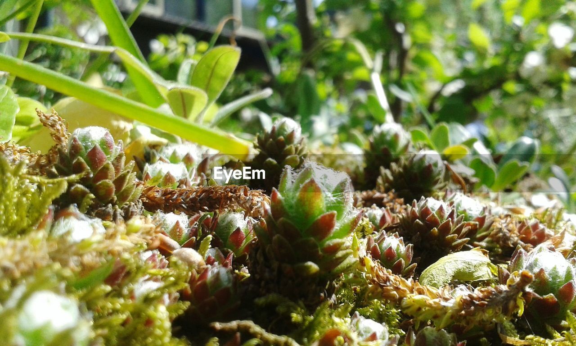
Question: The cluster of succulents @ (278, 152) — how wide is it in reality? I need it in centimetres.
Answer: 1.9 cm, roughly.

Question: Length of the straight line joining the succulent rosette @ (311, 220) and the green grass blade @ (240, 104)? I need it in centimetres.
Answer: Roughly 11.7 cm.

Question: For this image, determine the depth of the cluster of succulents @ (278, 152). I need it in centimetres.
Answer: It's about 20.6 cm away.

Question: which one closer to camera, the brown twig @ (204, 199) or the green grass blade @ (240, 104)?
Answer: The brown twig is closest.

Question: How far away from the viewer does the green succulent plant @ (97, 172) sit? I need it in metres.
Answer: Maybe 0.151 m.

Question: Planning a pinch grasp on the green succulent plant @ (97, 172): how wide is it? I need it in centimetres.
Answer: Looks like 2.5 cm.

